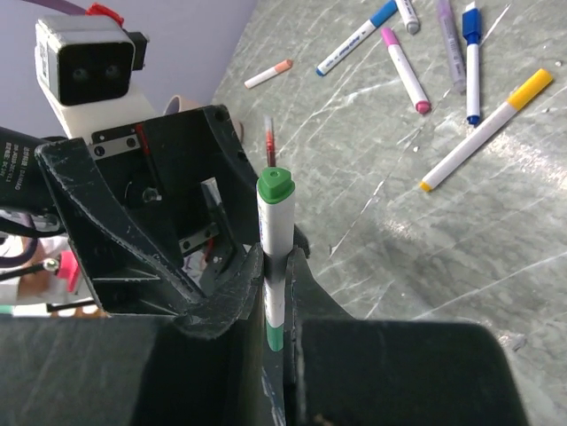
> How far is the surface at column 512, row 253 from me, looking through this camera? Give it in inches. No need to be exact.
10 inches
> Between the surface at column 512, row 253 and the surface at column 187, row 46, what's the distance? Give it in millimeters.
673 millimeters
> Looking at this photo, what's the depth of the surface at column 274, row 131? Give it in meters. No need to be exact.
0.53 meters
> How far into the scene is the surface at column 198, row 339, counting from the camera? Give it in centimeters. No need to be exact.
4 centimeters
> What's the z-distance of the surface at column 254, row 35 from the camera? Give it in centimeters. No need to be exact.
65 centimeters
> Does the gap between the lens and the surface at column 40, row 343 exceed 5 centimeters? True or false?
false
